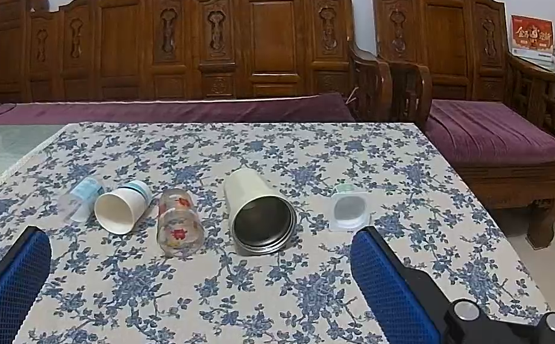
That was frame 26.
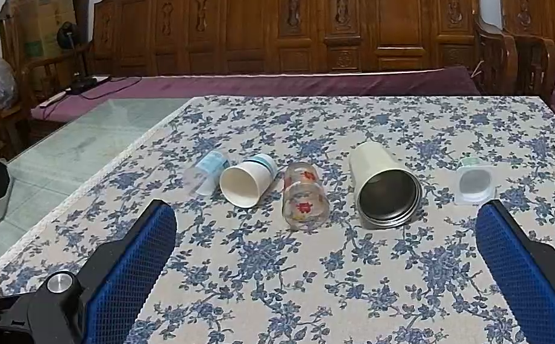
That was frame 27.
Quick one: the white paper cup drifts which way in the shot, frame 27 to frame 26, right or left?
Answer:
left
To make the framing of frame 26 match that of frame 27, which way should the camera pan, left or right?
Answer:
left
